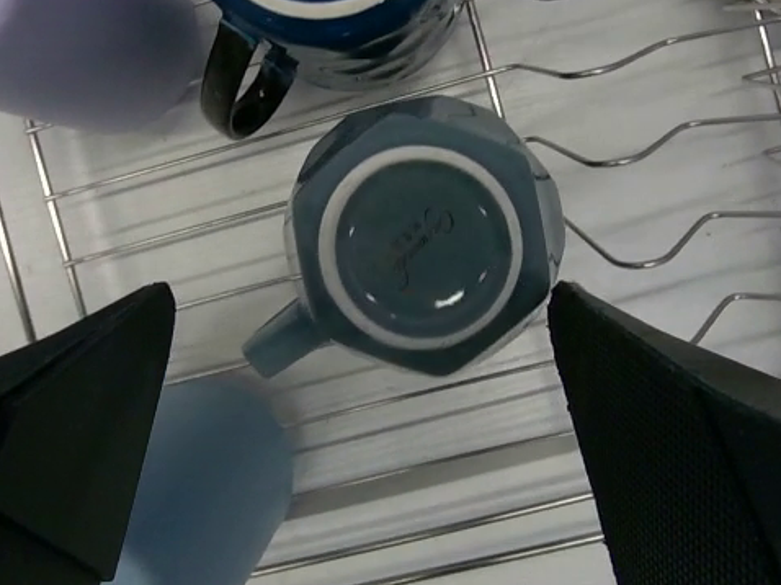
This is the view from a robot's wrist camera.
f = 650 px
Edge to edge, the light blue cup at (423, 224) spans 0.065 meters.
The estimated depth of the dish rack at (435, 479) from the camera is 0.293 meters.
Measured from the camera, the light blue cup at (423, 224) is 0.150 meters away.
